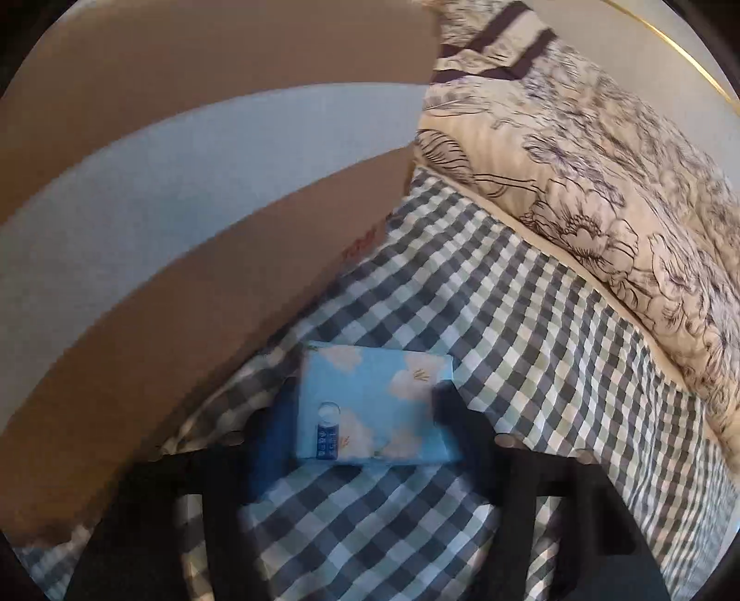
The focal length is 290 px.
> Say whether the sky-blue tissue pack at pixel (375, 407) is located less than 30 cm from the camera that shot this. Write 1 for yes and 0 for no.
1
> Checking: how far is the sky-blue tissue pack at pixel (375, 407) from pixel (193, 308)? Reply in plain English.
The direct distance between the sky-blue tissue pack at pixel (375, 407) and pixel (193, 308) works out to 8.1 cm.
> depth from camera for the checked cloth at pixel (509, 324)
Reply in plain English.
The depth of the checked cloth at pixel (509, 324) is 16.2 cm.
> How far from the camera would you say pixel (302, 317) is? Reply in plain English.
From the lens, pixel (302, 317) is about 14.7 cm away.
> camera to pixel (239, 352) distance pls
Reply in plain English.
Pixel (239, 352) sits 10.7 cm from the camera.
> What's nearer the camera in this picture, pixel (307, 297) or pixel (193, 308)? Reply in plain English.
In the comparison between pixel (307, 297) and pixel (193, 308), the closer to the camera is pixel (193, 308).
